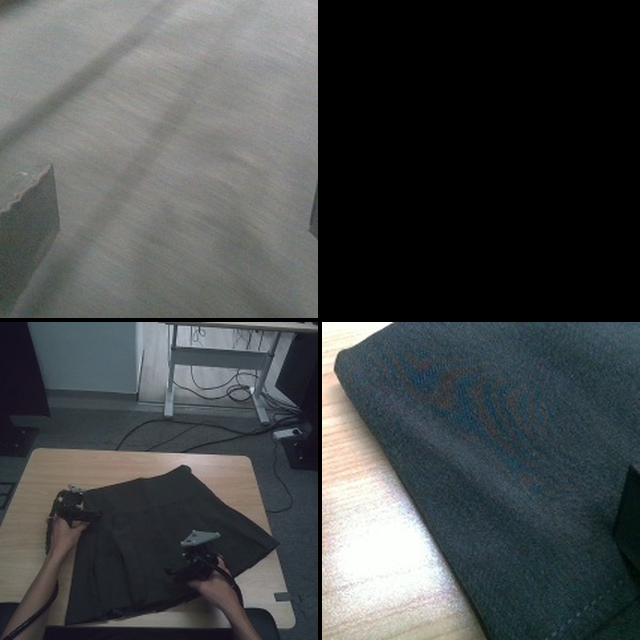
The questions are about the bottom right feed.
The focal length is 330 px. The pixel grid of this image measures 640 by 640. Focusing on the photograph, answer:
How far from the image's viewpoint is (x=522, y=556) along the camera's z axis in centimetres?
8.5

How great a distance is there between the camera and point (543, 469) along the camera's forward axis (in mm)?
97

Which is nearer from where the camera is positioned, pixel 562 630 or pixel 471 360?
pixel 562 630

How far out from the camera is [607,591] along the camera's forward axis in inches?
3.27

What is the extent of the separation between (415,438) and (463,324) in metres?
0.048

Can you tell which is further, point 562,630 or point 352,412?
point 352,412

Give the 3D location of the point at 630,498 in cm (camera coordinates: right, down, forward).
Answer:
(3.5, 0.4, 8.4)

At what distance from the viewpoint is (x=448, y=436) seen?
0.096m

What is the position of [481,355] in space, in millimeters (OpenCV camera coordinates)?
(0, -41, 108)

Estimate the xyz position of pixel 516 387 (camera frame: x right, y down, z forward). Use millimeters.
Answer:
(11, -30, 106)

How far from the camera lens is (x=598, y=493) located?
0.095 m

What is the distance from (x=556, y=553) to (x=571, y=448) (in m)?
0.032

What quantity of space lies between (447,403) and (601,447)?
1.88 inches

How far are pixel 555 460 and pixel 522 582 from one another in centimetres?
3.6

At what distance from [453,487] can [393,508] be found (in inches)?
0.75

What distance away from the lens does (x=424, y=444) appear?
0.093 metres

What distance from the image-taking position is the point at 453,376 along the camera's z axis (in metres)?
0.104

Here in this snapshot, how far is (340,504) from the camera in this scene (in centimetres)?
9.6

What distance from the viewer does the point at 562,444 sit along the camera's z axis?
3.97 inches
